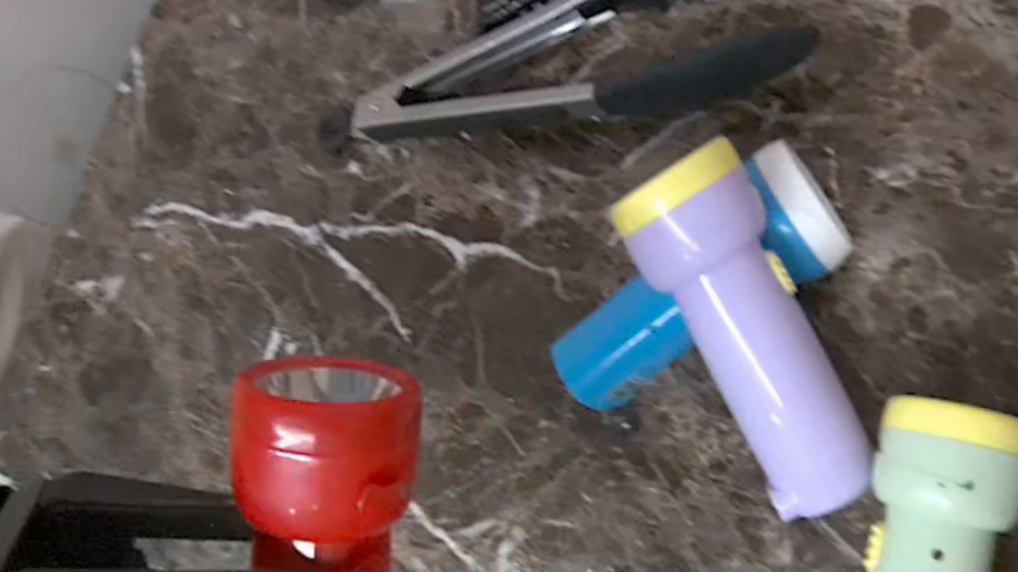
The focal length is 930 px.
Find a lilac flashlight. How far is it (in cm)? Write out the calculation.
Position in the image: (693, 211)
Endpoints: (665, 171), (848, 502)
Span in the image = √((848 − 665)² + (502 − 171)²) = 378 px
Physical span ≈ 11.8 cm
Depth = focal length × physical span / span in the image = 930 × 11.8 / 378 = 29.0 cm
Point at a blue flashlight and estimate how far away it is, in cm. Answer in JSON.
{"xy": [628, 343], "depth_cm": 35.0}
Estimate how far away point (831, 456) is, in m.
0.306
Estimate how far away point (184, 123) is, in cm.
55.9
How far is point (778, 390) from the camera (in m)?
0.304
